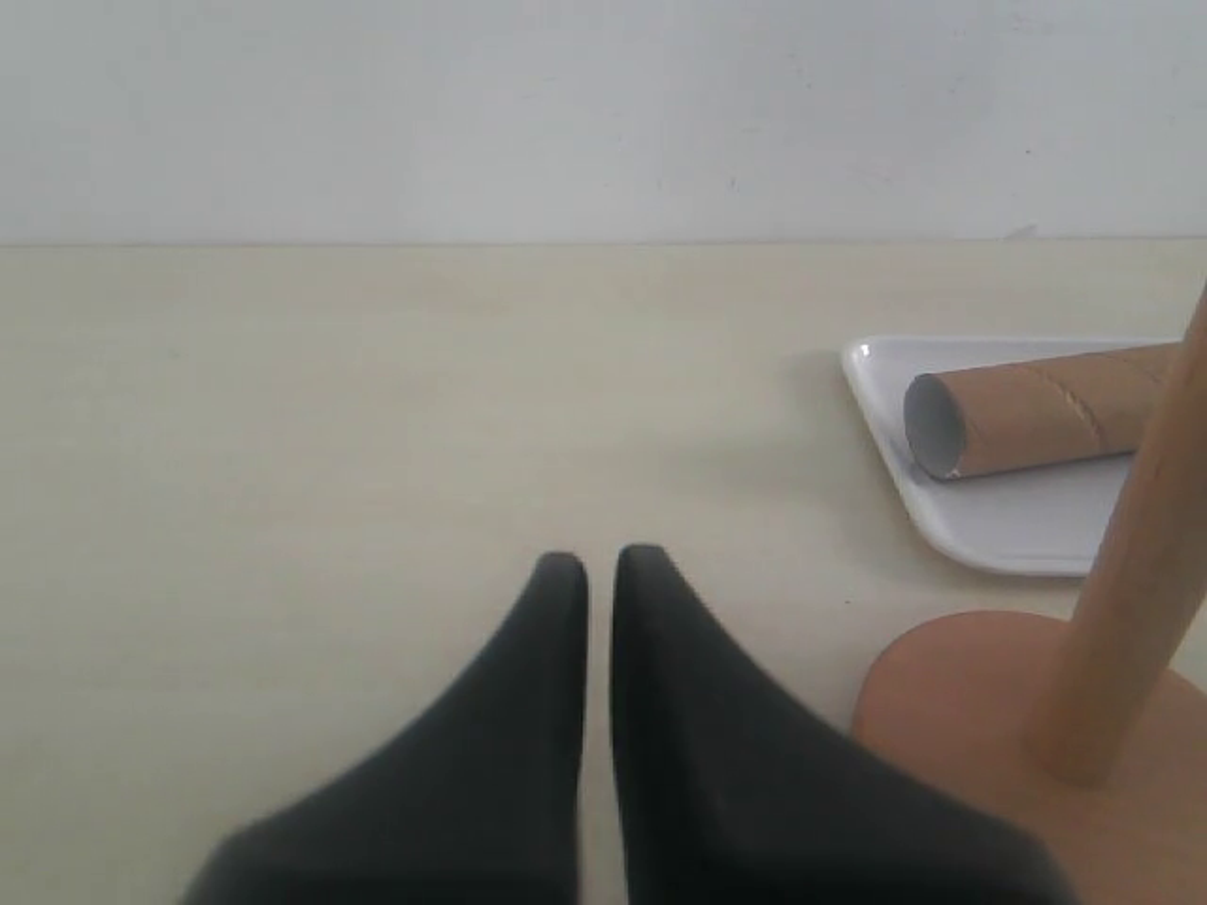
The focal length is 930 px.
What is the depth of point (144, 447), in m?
0.470
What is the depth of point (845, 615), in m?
0.375
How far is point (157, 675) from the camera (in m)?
0.348
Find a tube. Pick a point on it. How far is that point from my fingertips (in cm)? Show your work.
Where the fingertips would meet: at (612, 658), depth ≈ 12.0 cm
Tube: at (1057, 404), depth ≈ 42.6 cm
Forward = object depth − fingertip depth = 42.6 − 12.0 = 30.6 cm
Right of the fingertips ≈ 20.6 cm
Down from the fingertips ≈ -3.5 cm
Distance = √(forward² + right² + down²) = √(30.6² + 20.6² + (-3.5)²) = 37.1 cm
